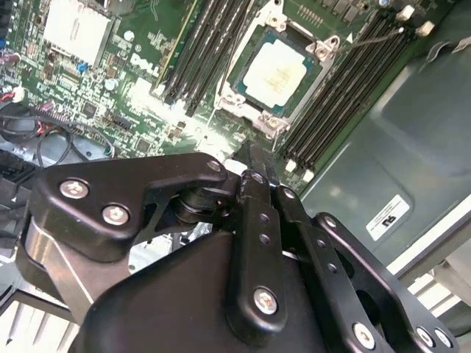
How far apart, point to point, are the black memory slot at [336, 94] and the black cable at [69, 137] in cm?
25.6cm
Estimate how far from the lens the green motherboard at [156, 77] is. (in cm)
25.9cm
